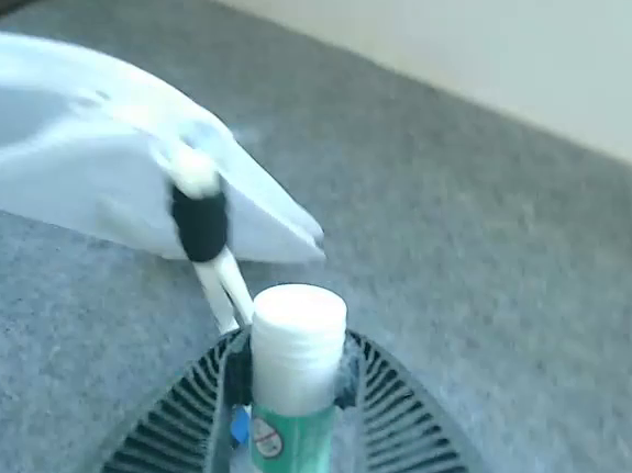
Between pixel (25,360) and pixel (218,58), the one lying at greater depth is pixel (218,58).
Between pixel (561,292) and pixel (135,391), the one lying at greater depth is pixel (561,292).
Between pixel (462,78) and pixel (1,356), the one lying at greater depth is pixel (462,78).
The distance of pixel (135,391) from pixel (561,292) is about 0.283 m.
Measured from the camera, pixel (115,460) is 0.082 m away.
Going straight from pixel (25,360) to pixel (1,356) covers 0.016 m.
